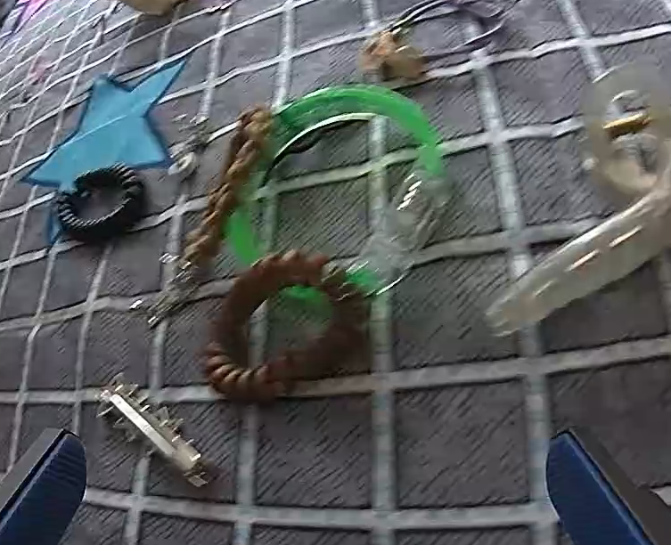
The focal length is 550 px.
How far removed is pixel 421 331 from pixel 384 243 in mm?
32

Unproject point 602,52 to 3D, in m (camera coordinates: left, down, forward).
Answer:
(-0.099, -0.081, 0.173)

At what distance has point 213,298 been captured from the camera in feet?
0.634

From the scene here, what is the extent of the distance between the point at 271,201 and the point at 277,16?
0.121 m

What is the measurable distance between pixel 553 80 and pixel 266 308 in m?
0.129

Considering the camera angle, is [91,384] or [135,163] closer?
[91,384]

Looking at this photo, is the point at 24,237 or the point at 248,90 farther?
the point at 24,237

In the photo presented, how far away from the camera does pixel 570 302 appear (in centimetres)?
14.2

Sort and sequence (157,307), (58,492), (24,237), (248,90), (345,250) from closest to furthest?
(58,492) < (345,250) < (157,307) < (248,90) < (24,237)

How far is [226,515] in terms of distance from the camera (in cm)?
15.3

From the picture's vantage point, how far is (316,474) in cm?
14.9

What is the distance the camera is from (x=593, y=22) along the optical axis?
18.1cm

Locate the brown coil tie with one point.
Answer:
(280, 329)

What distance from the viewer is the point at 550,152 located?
6.47 inches

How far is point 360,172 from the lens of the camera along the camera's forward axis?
0.191m

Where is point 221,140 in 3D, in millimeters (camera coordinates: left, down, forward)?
(49, -58, 230)

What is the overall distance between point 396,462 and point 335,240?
0.249ft

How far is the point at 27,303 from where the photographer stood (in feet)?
0.798
